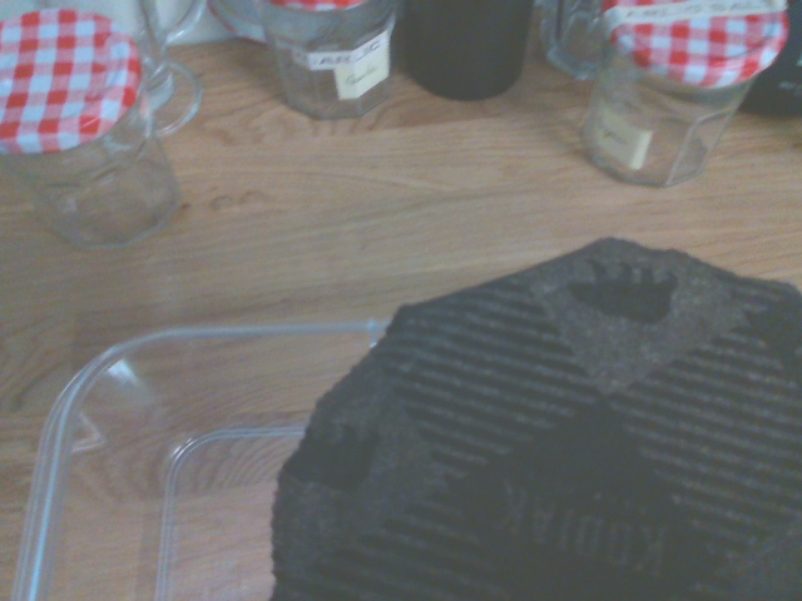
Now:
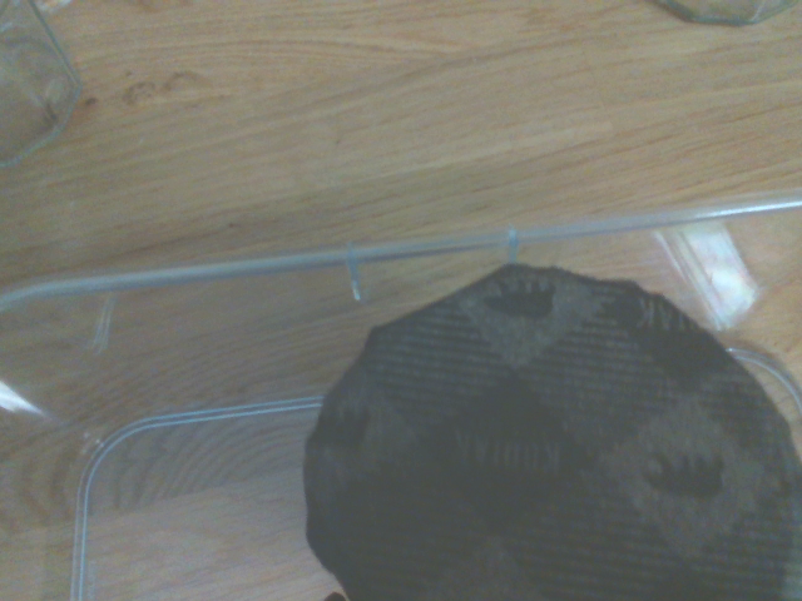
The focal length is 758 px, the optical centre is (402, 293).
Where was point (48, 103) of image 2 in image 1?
[156, 204]
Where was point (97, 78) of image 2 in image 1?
[192, 189]
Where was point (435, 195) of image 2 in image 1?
[430, 290]
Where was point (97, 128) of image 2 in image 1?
[191, 225]
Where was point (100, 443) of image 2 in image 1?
[185, 446]
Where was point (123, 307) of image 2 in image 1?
[205, 352]
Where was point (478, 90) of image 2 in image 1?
[465, 219]
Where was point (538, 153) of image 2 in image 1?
[504, 266]
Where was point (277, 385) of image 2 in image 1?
[312, 414]
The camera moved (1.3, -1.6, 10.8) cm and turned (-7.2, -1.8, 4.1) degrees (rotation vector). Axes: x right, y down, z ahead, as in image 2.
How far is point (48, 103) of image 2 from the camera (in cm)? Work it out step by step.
Same point in image 1: (156, 204)
Lens distortion: small
Without the rotation = (156, 204) rotated by (7.2, 1.8, -4.1) degrees = (168, 124)
Shift in x = 168 - 48 = 120 px
Pixels from centre = 168 - 402 = -234 px
Depth = (focal length · move right - pixels from centre · move ahead) / shift = (758 · 1.3 - (-234) · 10.8) / 120 = (985.4 - (-2527.2)) / 120 = 3512.6 / 120 = 29.3 cm
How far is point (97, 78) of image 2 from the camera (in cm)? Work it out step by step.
Same point in image 1: (192, 189)
Lens distortion: small
Without the rotation = (192, 189) rotated by (7.2, 1.8, -4.1) degrees = (202, 106)
Shift in x = 202 - 97 = 105 px
Pixels from centre = 202 - 402 = -200 px
Depth = (focal length · move right - pixels from centre · move ahead) / shift = (758 · 1.3 - (-200) · 10.8) / 105 = (985.4 - (-2160)) / 105 = 3145.4 / 105 = 30.0 cm
